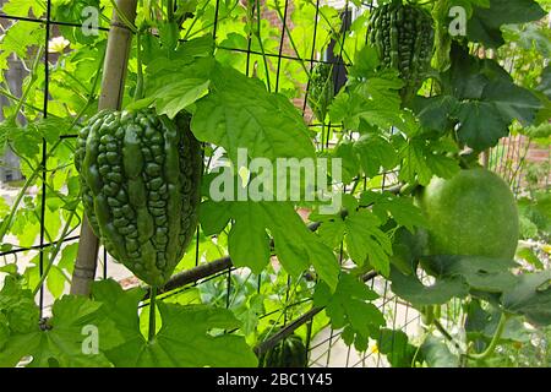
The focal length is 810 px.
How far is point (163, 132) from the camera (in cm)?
61.2
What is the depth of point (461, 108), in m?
1.07
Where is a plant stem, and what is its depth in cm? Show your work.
Position in the image: (54, 252)
Edges: (33, 295), (75, 210)
Size in pixels = √((75 − 33)² + (295 − 210)²) = 95 px
True size ≈ 8.8 cm
Depth = focal length × true size / size in pixels = 810 × 8.8 / 95 = 75.0 cm
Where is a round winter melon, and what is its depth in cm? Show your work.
Position in the image: (472, 216)
Edges: (421, 196), (518, 234)
Size in pixels = √((518 − 421)² + (234 − 196)²) = 104 px
True size ≈ 14.4 cm
Depth = focal length × true size / size in pixels = 810 × 14.4 / 104 = 112.2 cm
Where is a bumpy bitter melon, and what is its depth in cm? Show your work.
Position in the image: (141, 188)
Edges: (126, 112), (158, 284)
Size in pixels = √((158 − 126)² + (284 − 112)²) = 175 px
True size ≈ 13.3 cm
Depth = focal length × true size / size in pixels = 810 × 13.3 / 175 = 61.6 cm
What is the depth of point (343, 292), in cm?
100.7
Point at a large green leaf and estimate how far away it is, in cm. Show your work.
Position in the image: (173, 333)
Edges: (103, 316), (254, 354)
Size in pixels = √((254 − 103)² + (354 − 316)²) = 156 px
True size ≈ 13.2 cm
Depth = focal length × true size / size in pixels = 810 × 13.2 / 156 = 68.5 cm
